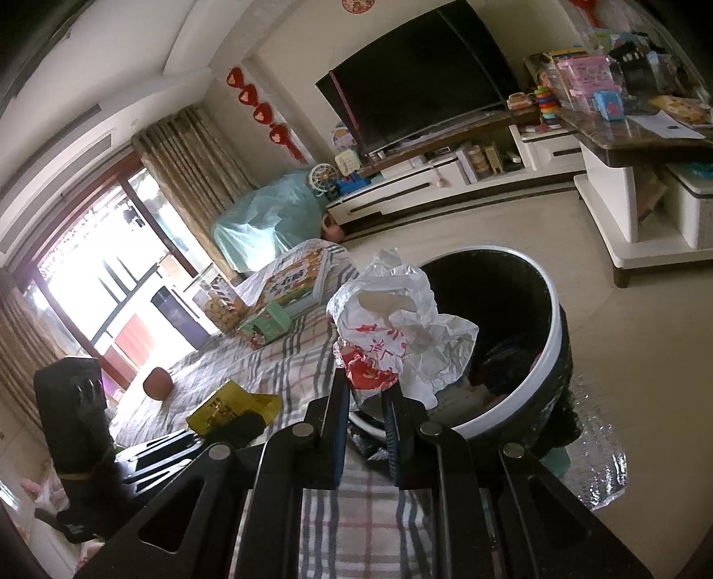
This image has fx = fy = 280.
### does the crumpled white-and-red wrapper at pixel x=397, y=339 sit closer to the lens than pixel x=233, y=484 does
no

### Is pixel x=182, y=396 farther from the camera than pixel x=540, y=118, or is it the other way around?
pixel x=540, y=118

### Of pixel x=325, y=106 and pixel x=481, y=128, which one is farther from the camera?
pixel x=325, y=106

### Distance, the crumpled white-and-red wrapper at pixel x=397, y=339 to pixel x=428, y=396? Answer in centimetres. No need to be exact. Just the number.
4

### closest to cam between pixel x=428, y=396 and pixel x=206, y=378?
pixel x=428, y=396

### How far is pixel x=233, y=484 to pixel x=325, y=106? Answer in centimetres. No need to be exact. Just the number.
227

